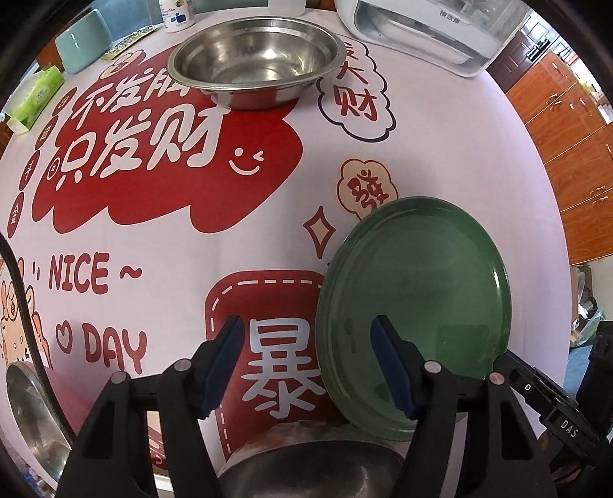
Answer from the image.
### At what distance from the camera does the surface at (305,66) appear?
0.172 m.

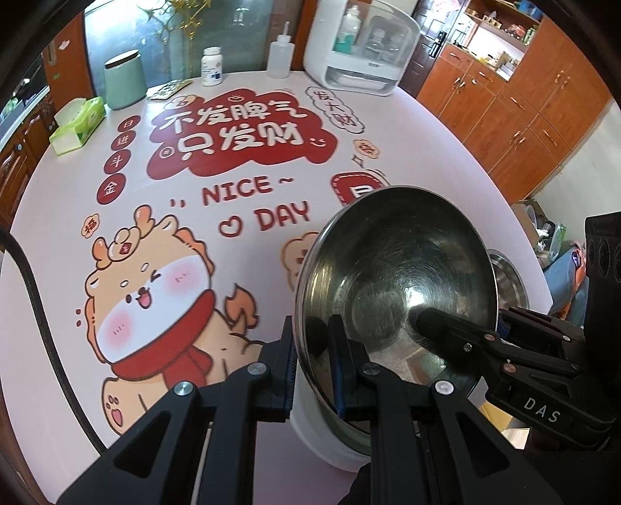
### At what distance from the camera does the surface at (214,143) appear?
0.328 m.

